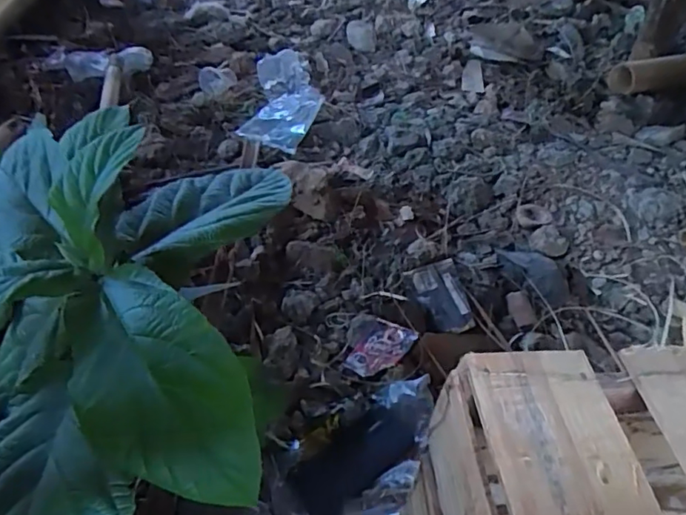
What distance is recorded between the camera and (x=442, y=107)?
1.339 meters

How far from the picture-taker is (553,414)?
0.369 metres

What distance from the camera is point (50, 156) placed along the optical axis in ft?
1.639

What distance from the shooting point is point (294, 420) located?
779 millimetres

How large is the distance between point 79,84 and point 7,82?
185 millimetres

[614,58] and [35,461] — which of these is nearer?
[35,461]

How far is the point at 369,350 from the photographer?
846 mm

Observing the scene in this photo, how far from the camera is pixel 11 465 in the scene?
1.365 ft

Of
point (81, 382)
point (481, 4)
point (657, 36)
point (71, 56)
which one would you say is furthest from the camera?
point (481, 4)

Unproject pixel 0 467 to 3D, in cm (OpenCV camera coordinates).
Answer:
(-25.9, 15.9, 41.6)

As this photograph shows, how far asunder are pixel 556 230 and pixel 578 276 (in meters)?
0.095

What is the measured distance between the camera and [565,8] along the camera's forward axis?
170.1 cm

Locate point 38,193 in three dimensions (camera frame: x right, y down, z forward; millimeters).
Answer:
(-277, -59, 491)

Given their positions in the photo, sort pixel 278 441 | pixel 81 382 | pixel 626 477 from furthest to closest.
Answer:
1. pixel 278 441
2. pixel 81 382
3. pixel 626 477

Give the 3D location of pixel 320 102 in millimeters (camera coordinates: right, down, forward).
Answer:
(-54, -373, 1276)

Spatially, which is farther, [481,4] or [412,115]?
[481,4]

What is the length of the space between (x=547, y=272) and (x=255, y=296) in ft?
1.721

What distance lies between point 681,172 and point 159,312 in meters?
1.206

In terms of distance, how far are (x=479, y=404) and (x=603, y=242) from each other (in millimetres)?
799

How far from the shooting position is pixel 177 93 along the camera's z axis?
4.322ft

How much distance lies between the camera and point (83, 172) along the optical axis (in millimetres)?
435

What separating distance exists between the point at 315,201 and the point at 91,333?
0.653 metres

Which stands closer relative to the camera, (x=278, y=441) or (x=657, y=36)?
(x=278, y=441)
